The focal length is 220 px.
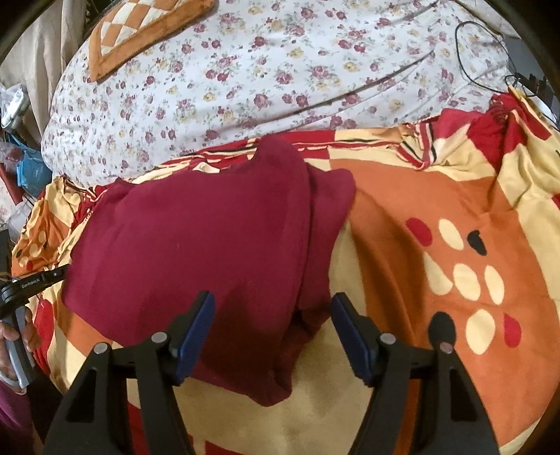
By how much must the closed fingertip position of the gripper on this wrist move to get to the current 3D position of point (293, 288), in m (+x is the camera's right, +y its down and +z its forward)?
(0.013, -0.005, 0.003)

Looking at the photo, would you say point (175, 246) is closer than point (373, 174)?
Yes

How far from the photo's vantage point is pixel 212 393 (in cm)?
12.3

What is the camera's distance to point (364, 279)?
0.150 meters

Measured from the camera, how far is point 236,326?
12.9 cm

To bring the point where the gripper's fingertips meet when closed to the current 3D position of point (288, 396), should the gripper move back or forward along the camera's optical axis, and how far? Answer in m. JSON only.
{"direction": "back", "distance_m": 0.023}

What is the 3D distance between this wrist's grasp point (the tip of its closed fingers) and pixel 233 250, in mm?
50

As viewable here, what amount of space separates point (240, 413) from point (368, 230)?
17.7 cm

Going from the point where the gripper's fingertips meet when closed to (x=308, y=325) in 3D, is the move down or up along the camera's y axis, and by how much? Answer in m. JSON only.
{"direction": "down", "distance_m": 0.019}

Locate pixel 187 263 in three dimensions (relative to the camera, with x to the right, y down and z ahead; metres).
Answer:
(-0.067, 0.019, 0.161)

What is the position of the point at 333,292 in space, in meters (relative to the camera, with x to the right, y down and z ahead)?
(0.047, 0.040, 0.152)

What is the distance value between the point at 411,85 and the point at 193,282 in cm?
43.7

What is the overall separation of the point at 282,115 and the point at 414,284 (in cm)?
32.2

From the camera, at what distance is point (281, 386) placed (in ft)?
0.357

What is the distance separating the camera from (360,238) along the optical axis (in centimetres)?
17.0

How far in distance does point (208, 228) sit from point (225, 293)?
0.057 metres

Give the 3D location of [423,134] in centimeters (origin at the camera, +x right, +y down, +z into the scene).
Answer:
(23.0, -15.7, 23.3)

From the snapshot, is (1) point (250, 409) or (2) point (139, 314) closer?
(1) point (250, 409)

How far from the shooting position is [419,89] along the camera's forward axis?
0.784 feet

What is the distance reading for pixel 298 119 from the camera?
12.73 inches

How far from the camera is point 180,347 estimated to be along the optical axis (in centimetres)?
6.8

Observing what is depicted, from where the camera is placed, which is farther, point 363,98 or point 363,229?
point 363,98

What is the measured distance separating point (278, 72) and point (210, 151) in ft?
0.635

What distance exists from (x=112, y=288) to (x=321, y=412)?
8.40 inches

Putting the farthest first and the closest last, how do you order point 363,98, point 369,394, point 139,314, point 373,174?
point 363,98 > point 373,174 > point 139,314 > point 369,394

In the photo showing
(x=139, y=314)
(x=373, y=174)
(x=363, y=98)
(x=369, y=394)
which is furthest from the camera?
(x=363, y=98)

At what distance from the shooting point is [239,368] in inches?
4.46
